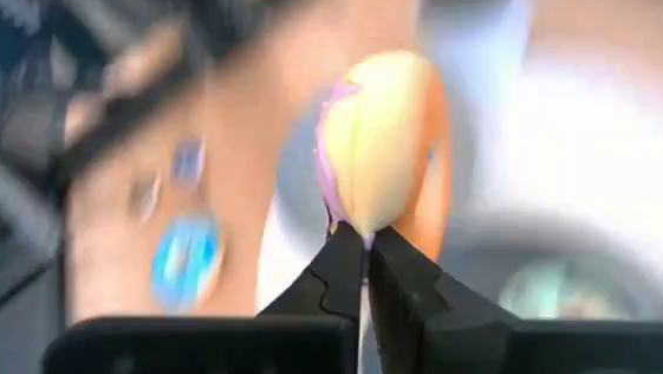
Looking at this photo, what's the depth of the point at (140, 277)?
approx. 44.0 cm
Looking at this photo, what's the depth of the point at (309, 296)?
approx. 6.6 cm
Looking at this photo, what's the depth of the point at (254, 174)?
approx. 42.0 cm
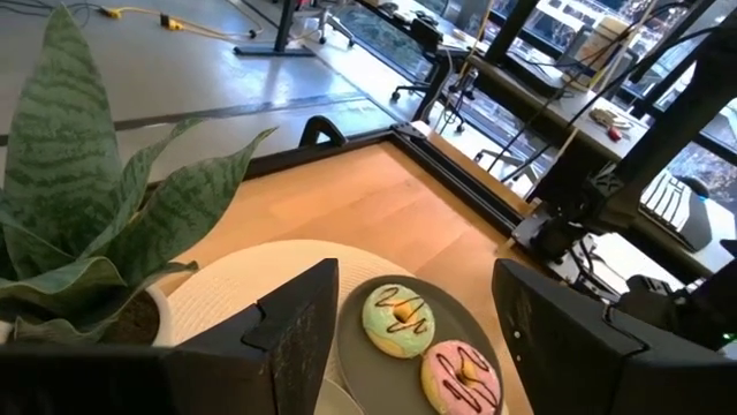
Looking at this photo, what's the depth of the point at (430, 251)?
approx. 56.4 cm
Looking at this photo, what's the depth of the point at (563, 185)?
approx. 121.6 cm
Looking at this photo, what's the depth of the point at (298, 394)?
approx. 7.9 cm
